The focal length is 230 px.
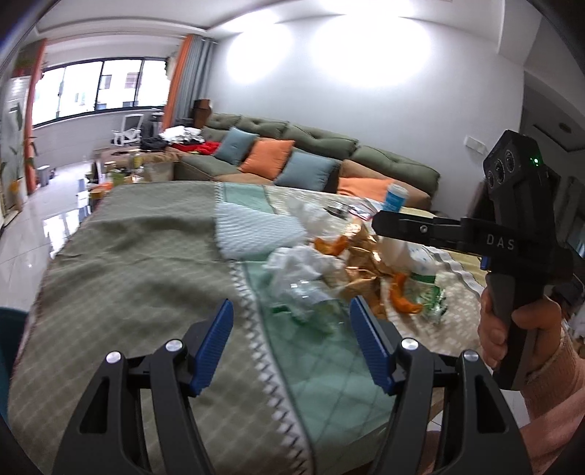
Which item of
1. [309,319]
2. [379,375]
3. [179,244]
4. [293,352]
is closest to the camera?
[379,375]

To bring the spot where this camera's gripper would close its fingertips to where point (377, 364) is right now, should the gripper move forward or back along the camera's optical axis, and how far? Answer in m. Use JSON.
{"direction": "back", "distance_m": 0.055}

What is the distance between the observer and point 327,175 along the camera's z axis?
5.136 ft

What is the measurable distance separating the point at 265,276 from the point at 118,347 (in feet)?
0.493

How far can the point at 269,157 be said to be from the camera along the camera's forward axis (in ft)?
5.826

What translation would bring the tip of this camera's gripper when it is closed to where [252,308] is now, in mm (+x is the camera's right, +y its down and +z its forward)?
(-34, 18, 47)

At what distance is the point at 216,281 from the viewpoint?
0.621 ft

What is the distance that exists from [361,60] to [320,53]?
1.603 feet

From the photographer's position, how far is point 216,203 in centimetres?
32.7

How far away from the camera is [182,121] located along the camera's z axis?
2.697 m

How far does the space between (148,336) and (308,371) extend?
0.380ft

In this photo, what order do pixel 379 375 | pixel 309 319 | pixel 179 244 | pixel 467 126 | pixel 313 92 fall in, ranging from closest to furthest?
pixel 379 375
pixel 309 319
pixel 179 244
pixel 467 126
pixel 313 92

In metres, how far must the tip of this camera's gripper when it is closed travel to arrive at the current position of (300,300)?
0.060

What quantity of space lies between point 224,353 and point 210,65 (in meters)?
4.046

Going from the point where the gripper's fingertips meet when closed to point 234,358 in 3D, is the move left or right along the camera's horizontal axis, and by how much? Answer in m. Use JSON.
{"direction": "left", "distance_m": 0.040}

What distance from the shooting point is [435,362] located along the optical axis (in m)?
0.064

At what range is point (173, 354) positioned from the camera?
0.213 ft

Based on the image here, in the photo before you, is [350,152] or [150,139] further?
[150,139]

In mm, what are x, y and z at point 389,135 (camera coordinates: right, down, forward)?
(762, -867, 1527)

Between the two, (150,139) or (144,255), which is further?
(150,139)

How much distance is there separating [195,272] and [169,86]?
12.419 feet

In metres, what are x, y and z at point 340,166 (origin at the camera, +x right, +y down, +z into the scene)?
(0.342, -0.569, 1.573)

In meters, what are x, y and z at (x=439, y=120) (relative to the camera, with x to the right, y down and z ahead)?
(1.091, -0.926, 1.244)

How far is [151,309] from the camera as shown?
141mm

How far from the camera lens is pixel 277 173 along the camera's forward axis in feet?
5.768

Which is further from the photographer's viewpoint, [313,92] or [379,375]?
[313,92]

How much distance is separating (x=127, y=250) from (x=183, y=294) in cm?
9.2
